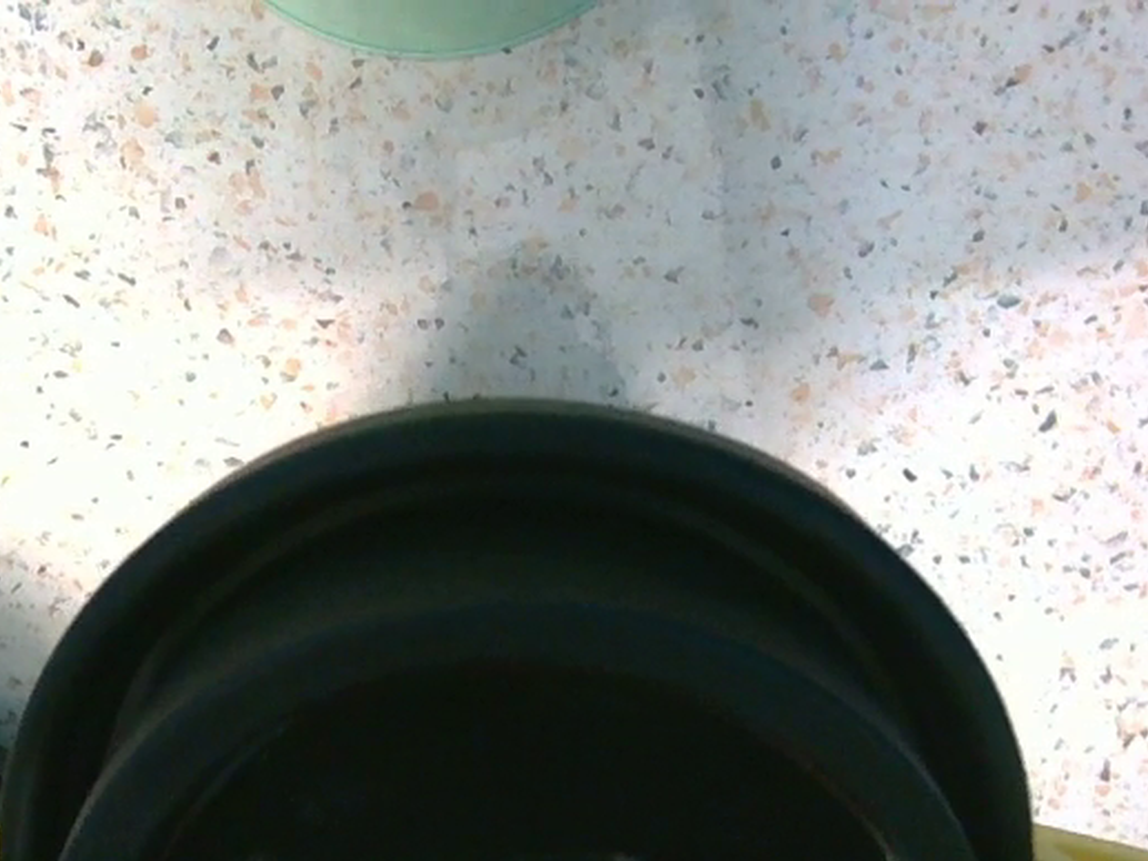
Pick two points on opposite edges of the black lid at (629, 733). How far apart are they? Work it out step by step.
Physical size ≈ 8.2 cm
Endpoints: (18, 733), (1013, 733)
Apparent size = 1013 − 18 = 995 px
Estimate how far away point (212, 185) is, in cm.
16.1
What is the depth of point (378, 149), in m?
0.160
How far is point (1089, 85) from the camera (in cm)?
15.6
